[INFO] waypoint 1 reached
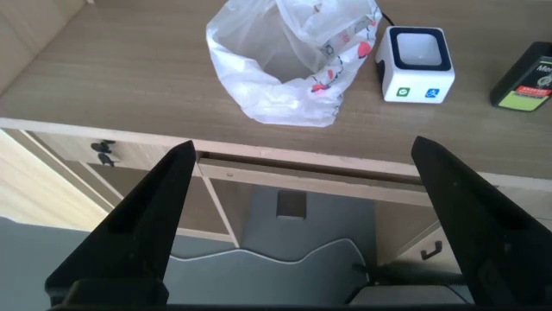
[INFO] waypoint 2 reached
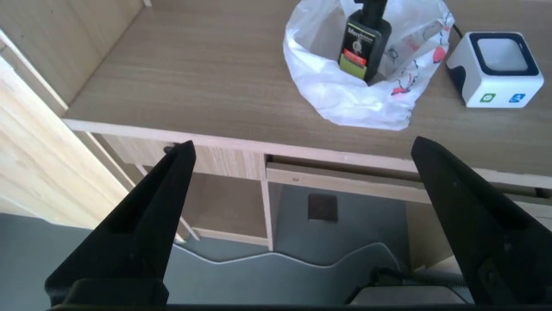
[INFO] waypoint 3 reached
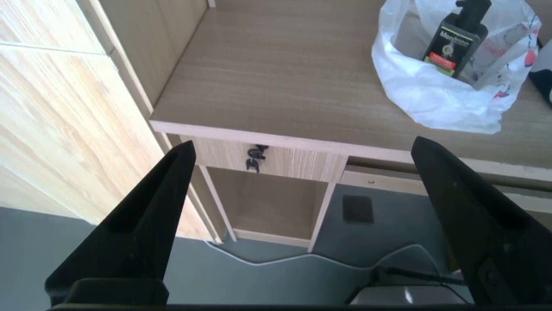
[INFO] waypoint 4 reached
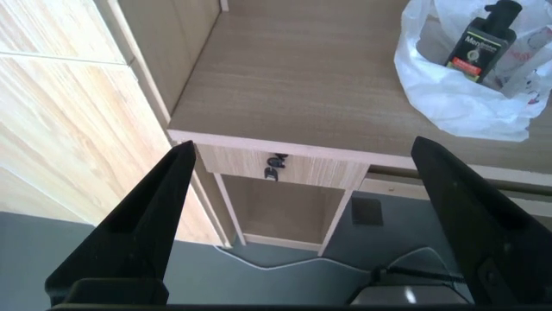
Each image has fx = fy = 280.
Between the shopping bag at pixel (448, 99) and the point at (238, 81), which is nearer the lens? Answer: shopping bag at pixel (448, 99)
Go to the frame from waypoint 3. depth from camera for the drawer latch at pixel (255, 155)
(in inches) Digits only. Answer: 18.6
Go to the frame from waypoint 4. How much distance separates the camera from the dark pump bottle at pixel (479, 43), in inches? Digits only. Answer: 16.3
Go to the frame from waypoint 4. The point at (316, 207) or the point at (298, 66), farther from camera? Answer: point at (316, 207)
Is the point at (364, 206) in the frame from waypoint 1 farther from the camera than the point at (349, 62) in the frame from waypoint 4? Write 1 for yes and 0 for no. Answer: 1
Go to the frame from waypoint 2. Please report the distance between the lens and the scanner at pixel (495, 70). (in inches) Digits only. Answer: 16.8
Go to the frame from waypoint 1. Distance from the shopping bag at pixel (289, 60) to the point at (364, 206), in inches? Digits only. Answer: 31.2
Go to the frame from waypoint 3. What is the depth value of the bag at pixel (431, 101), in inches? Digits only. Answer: 15.9
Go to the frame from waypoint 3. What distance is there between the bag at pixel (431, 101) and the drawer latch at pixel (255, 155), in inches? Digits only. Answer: 10.9
